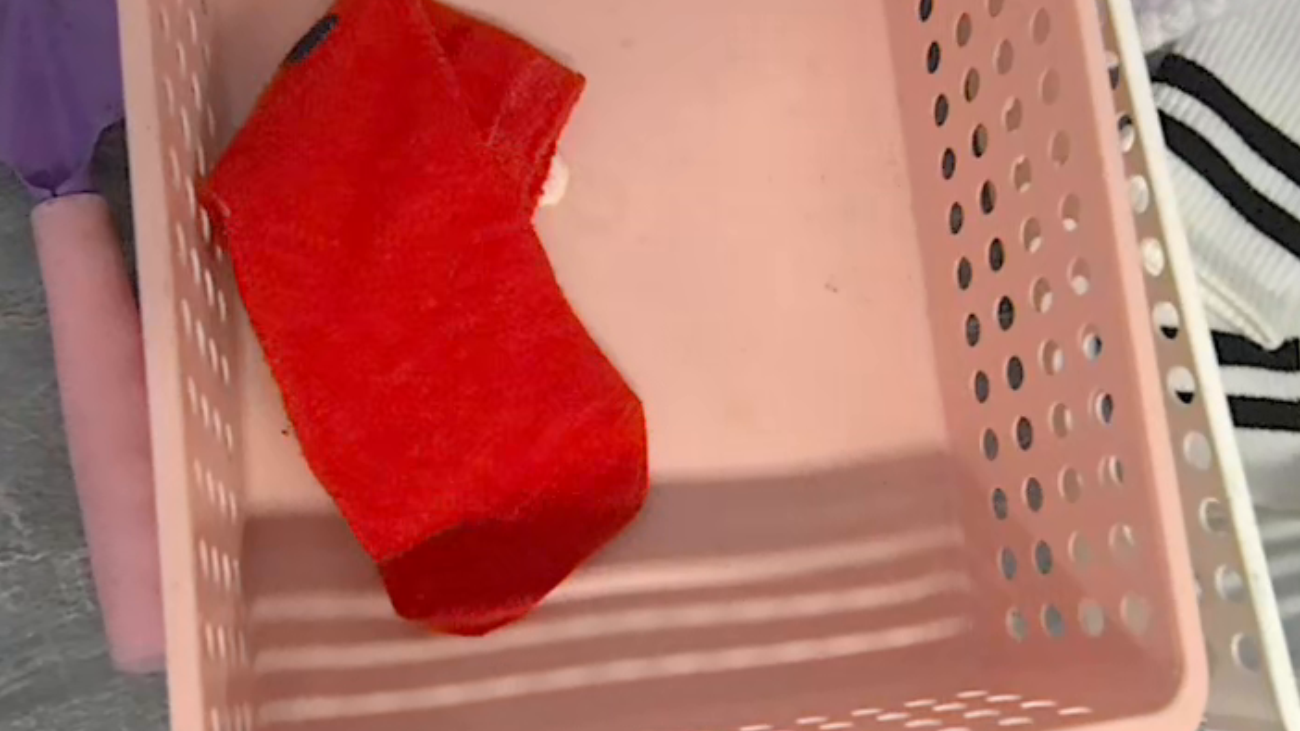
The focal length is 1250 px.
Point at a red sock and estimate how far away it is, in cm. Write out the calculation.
Position in the image: (432, 306)
Edge pixels: (332, 4), (574, 571)
Size in pixels = √((574 − 332)² + (571 − 4)²) = 616 px
Real size ≈ 14.3 cm
Depth = focal length × real size ÷ size in pixels = 1250 × 14.3 ÷ 616 = 29.0 cm
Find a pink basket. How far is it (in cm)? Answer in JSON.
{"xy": [160, 74], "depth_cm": 24.9}
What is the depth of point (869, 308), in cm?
35.5
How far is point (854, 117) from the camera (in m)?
0.36
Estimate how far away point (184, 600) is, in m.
0.23
